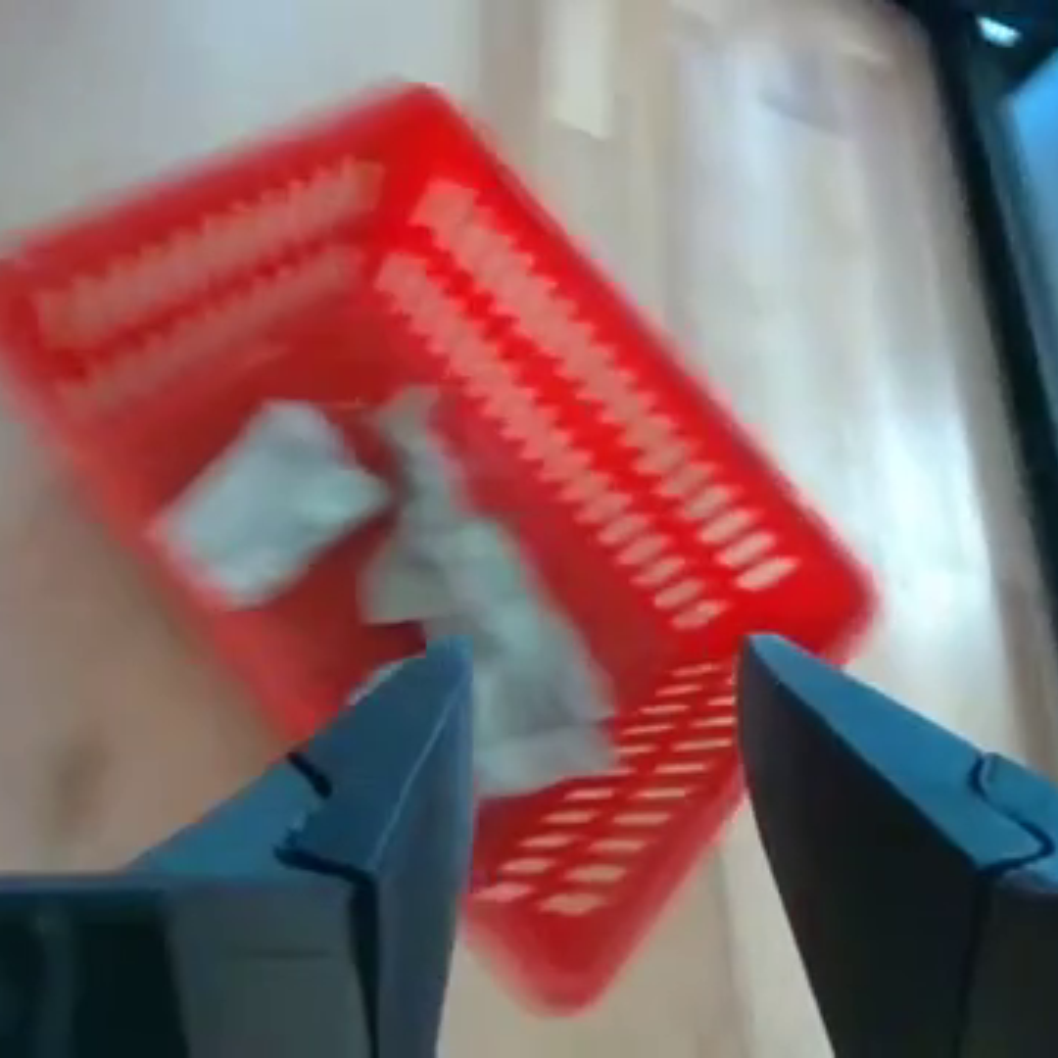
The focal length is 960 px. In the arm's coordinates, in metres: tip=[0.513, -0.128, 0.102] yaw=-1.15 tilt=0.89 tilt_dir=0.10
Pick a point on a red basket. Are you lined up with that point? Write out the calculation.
Red basket: at (345, 268)
Going straight down, the gripper lands at: (398, 829)
Gap right in the picture ≈ -0.027 m
Gap up in the picture ≈ 0.123 m
Picture right, in the arm's axes = (cos(yaw), sin(yaw)) = (cos(-1.15), sin(-1.15)) = (0.408, -0.913)
Picture up, in the arm's axes = (-sin(yaw), cos(yaw)) = (0.913, 0.408)
Move = gap right × picture right + gap up × picture up = -0.027 × (0.408, -0.913) + 0.123 × (0.913, 0.408) = (0.101, 0.075) m
Goal = tip + move = (0.513, -0.128) + (0.101, 0.075) = (0.614, -0.053) m
Length of the move = √(0.101² + 0.075²) = 0.126 m
Lined up (within 0.02 m)? 0.126 ≥ 0.02, so no
